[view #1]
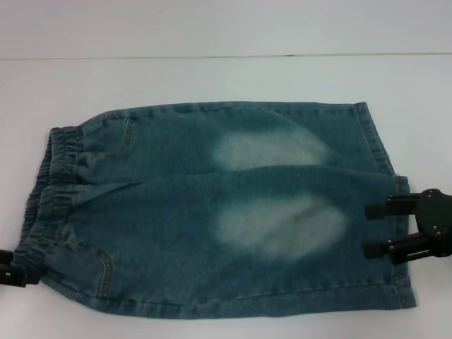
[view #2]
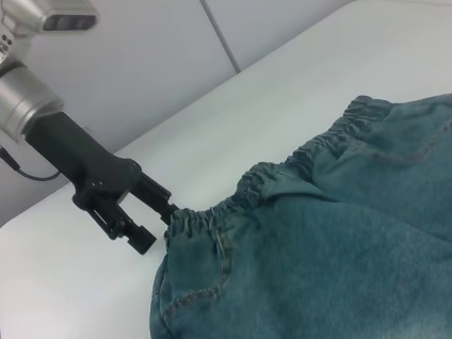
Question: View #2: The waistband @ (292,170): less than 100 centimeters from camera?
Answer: yes

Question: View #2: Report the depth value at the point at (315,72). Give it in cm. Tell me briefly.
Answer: Somewhere near 77.8 centimeters.

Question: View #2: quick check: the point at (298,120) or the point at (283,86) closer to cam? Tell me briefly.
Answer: Closer: the point at (298,120)

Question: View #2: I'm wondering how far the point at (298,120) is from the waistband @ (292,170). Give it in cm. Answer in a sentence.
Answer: That's roughly 11.2 centimeters.

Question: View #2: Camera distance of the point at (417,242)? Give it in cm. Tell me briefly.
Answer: Roughly 44.4 centimeters.

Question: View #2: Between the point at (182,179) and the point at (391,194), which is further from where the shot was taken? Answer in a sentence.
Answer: The point at (182,179), it's more distant.

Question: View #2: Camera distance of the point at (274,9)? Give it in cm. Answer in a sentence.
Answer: It's roughly 90.6 centimeters from the lens.

